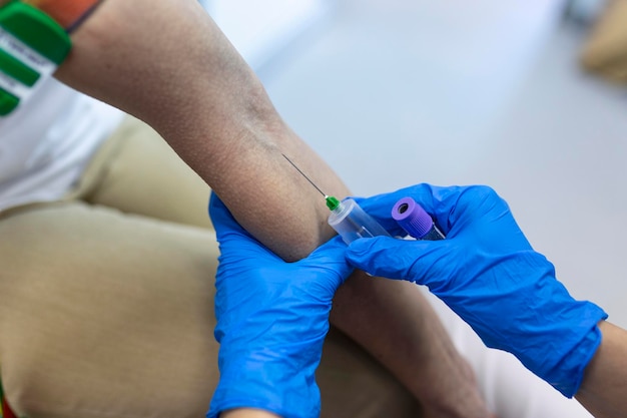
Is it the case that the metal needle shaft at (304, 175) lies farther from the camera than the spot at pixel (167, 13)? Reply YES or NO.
YES
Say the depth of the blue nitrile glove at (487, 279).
approx. 46.4 centimetres
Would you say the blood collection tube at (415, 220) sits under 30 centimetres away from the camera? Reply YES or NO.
NO
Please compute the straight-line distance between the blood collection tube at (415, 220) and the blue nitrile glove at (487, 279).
approx. 5.7 centimetres
